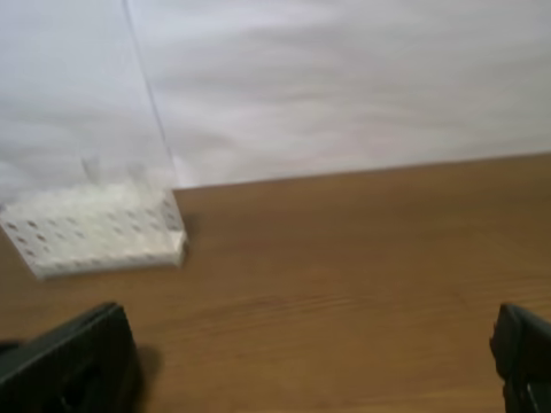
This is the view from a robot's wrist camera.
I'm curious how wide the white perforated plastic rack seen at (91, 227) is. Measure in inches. approx. 4.0 in
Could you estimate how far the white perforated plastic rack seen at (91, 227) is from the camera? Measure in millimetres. approx. 418 mm
